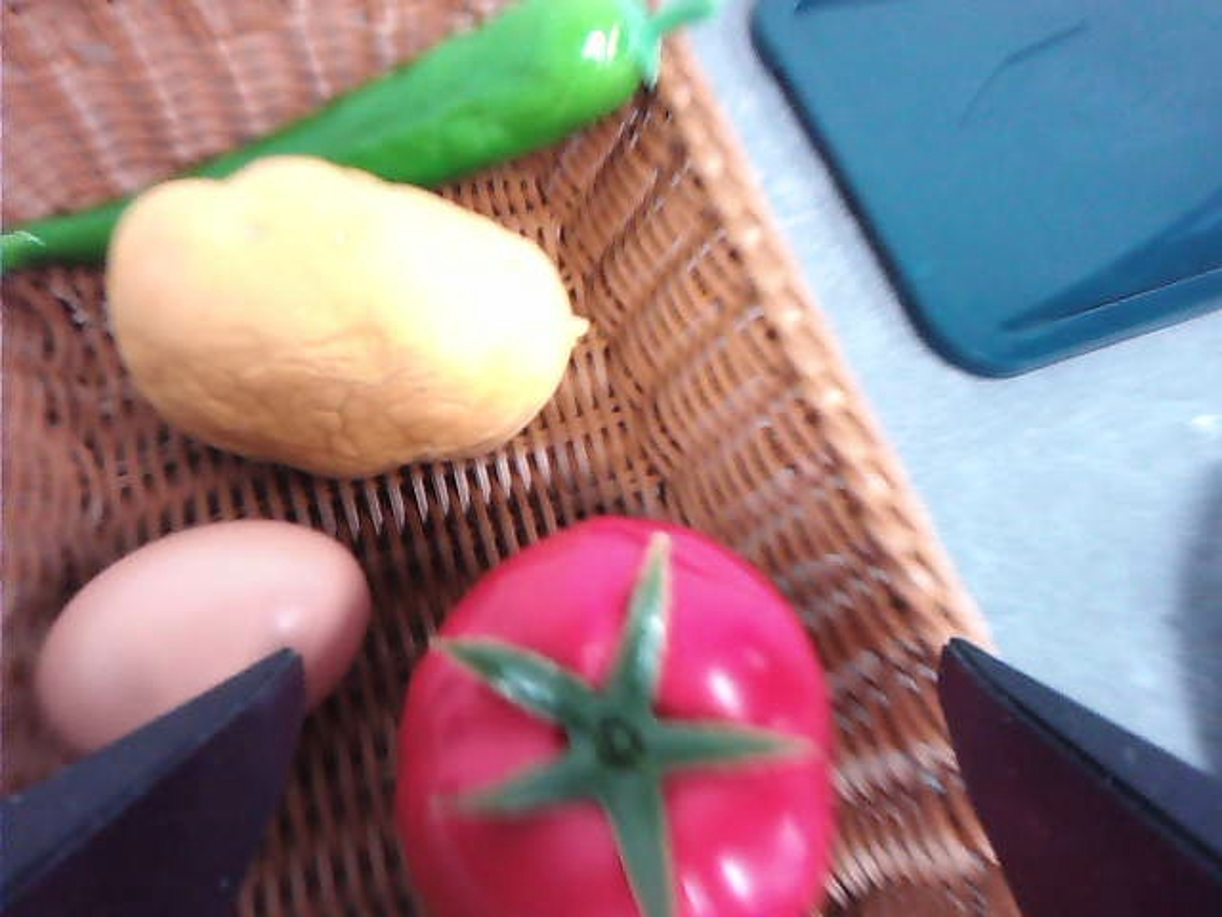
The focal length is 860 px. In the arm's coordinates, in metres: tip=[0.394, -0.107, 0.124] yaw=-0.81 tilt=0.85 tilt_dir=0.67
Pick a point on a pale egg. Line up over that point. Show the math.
Pale egg: pixel (201, 623)
Going straight down, the gripper lands at: (623, 690)
Offset right in the image ≈ -0.076 m
Offset up in the image ≈ 0.017 m
Image right, in the arm's axes = (cos(yaw), sin(yaw)) = (cos(-0.81), sin(-0.81)) = (0.689, -0.724)
Image up, in the arm's axes = (-sin(yaw), cos(yaw)) = (0.724, 0.689)
Move = offset right · image right + offset up · image up = -0.076 · (0.689, -0.724) + 0.017 · (0.724, 0.689) = (-0.040, 0.067) m
New position = tip + move = (0.394, -0.107) + (-0.040, 0.067) = (0.354, -0.040) m
Length of the move = √((-0.040)² + 0.067²) = 0.078 m
Lined up to begin with (within 0.02 m)? 0.078 ≥ 0.02, so no
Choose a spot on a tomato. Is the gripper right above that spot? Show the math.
Tomato: pixel (623, 734)
Going straight down, the gripper lands at: (623, 690)
Offset right in the image ≈ -0.001 m
Offset up in the image ≈ -0.006 m
Image right, in the arm's axes = (cos(yaw), sin(yaw)) = (cos(-0.81), sin(-0.81)) = (0.689, -0.724)
Image up, in the arm's axes = (-sin(yaw), cos(yaw)) = (0.724, 0.689)
Move = offset right · image right + offset up · image up = -0.001 · (0.689, -0.724) + (-0.006) · (0.724, 0.689) = (-0.005, -0.003) m
New position = tip + move = (0.394, -0.107) + (-0.005, -0.003) = (0.389, -0.110) m
Length of the move = √((-0.005)² + (-0.003)²) = 0.006 m
Lined up (within 0.02 m)? 0.006 < 0.02, so yes
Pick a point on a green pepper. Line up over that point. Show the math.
Green pepper: pixel (457, 98)
Going straight down, the gripper lands at: (623, 690)
Offset right in the image ≈ -0.039 m
Offset up in the image ≈ 0.142 m
Image right, in the arm's axes = (cos(yaw), sin(yaw)) = (cos(-0.81), sin(-0.81)) = (0.689, -0.724)
Image up, in the arm's axes = (-sin(yaw), cos(yaw)) = (0.724, 0.689)
Move = offset right · image right + offset up · image up = -0.039 · (0.689, -0.724) + 0.142 · (0.724, 0.689) = (0.076, 0.126) m
New position = tip + move = (0.394, -0.107) + (0.076, 0.126) = (0.470, 0.019) m
Length of the move = √(0.076² + 0.126²) = 0.147 m
Lined up to begin with (within 0.02 m)? 0.147 ≥ 0.02, so no
